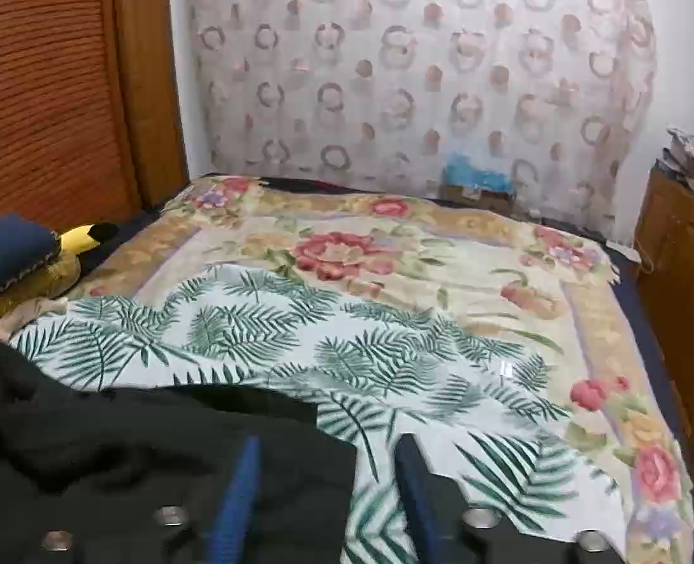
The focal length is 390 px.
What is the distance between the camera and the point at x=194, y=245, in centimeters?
It's about 100.9 cm away.
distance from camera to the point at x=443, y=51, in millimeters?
Its depth is about 1525 mm.
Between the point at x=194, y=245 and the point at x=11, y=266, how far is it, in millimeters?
Straight line: 745 mm.
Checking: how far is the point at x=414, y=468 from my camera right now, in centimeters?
Estimated at 9.0 cm.
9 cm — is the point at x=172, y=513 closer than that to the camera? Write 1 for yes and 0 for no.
1
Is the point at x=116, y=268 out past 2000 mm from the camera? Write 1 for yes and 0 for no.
0
